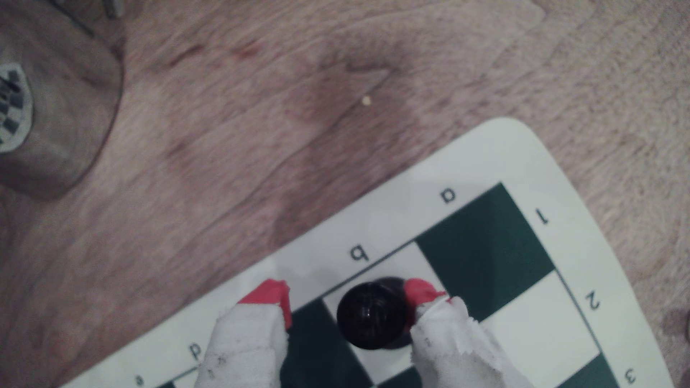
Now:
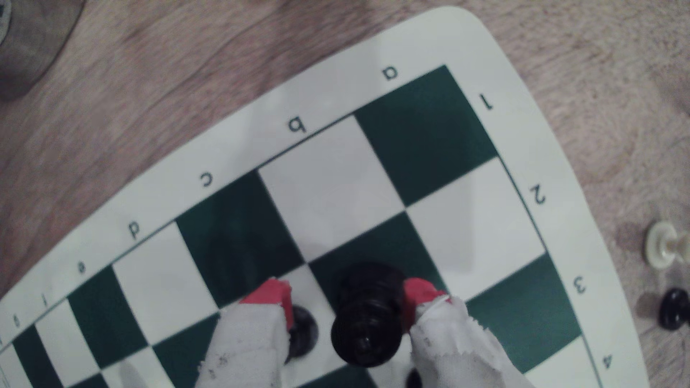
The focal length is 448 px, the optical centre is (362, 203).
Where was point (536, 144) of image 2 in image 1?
[589, 252]
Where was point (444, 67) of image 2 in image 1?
[500, 185]
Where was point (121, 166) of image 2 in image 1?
[177, 288]
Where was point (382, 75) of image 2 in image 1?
[441, 198]
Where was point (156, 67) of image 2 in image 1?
[205, 187]
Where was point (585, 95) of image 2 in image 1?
[633, 192]
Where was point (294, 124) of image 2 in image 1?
[357, 253]
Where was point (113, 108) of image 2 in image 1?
[163, 227]
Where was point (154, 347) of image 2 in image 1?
out of view
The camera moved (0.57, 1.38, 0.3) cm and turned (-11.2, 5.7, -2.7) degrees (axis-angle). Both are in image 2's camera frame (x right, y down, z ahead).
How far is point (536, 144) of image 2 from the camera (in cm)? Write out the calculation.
In image 1: (589, 252)
Lens distortion: too large to triangulate
Estimated depth ≈ 14.5 cm
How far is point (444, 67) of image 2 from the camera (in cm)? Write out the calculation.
In image 1: (500, 185)
Lens distortion: too large to triangulate
Estimated depth ≈ 14.8 cm
